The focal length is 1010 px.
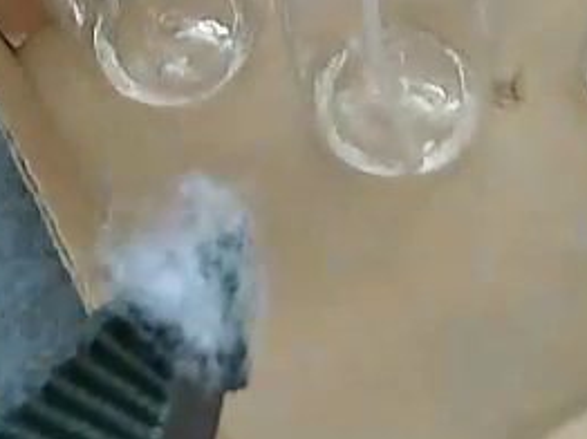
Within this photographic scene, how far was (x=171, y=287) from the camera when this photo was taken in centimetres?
11.1

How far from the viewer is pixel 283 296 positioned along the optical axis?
0.22 meters

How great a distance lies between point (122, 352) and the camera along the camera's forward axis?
4.29 inches

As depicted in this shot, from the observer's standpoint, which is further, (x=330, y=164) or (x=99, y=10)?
(x=330, y=164)

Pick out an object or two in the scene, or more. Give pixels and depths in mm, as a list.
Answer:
- box floor [516, 285]: 211 mm

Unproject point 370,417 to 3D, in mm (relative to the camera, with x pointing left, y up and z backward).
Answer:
(-15, -39, -208)

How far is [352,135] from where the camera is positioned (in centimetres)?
20.7

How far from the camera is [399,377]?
0.687 feet

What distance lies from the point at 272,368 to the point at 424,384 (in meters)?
0.03

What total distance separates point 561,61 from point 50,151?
4.48 inches

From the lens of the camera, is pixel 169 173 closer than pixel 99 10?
No

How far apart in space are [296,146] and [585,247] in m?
0.07

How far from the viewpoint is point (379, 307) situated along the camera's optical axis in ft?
0.70

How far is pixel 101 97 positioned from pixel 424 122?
0.08m

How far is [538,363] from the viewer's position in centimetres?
20.6

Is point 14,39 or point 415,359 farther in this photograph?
point 14,39

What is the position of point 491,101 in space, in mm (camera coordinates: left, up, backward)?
(-43, 26, -219)

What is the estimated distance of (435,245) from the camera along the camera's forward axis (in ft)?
0.71
